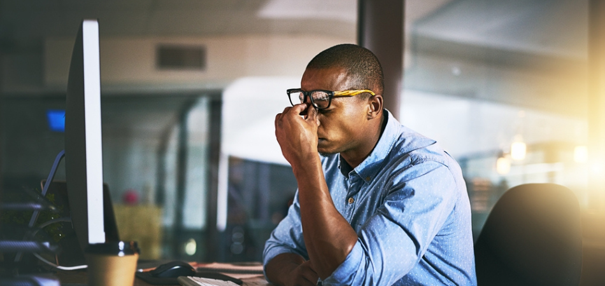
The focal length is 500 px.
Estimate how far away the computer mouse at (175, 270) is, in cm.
136.6
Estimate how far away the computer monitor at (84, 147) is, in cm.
78.8
